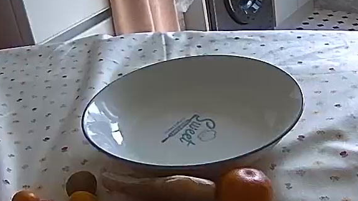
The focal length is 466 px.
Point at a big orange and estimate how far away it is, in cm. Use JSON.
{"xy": [245, 195], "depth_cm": 32.6}
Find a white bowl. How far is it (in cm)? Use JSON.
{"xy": [132, 112], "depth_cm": 48.6}
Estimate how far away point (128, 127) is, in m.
0.472
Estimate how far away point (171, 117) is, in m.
0.483
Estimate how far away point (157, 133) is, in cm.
46.2
